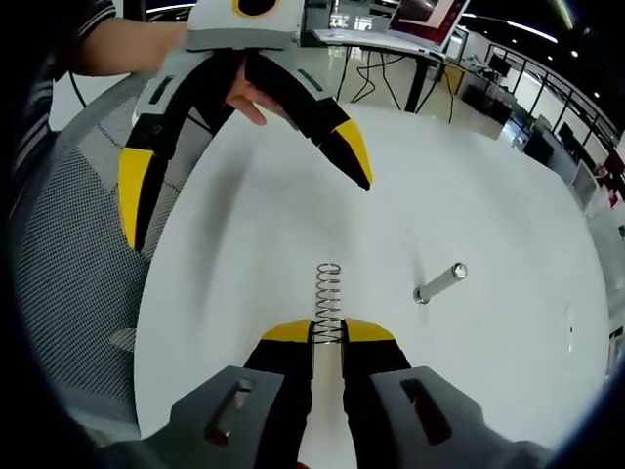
Estimate the distance from the camera to the spring at x=328, y=298.
Answer:
Around 15.3 centimeters.
From the spot at pixel x=441, y=182, how far is the spring at x=328, y=298?
Answer:
21.3 centimeters or so.
Of the pin at x=438, y=284 and the spot at pixel x=362, y=118, which has the smaller depth?
Answer:
The pin at x=438, y=284 is closest.
